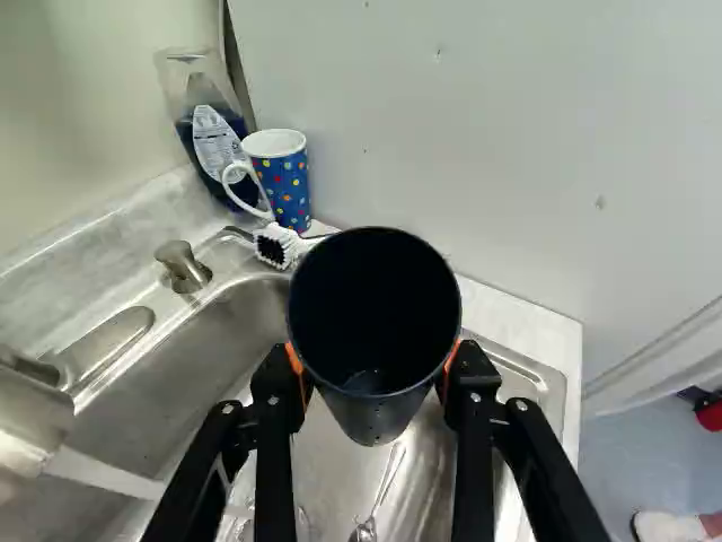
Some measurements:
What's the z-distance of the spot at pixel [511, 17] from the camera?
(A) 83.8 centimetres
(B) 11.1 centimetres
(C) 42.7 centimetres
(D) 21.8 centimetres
D
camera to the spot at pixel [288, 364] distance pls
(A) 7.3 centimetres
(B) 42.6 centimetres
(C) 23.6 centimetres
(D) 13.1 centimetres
D
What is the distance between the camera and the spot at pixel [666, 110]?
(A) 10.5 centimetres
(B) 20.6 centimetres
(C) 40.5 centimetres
B
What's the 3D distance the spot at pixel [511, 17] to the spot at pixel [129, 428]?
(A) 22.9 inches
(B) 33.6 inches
A
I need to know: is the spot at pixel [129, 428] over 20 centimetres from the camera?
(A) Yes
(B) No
A
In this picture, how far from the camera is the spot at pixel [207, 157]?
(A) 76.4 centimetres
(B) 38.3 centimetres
B
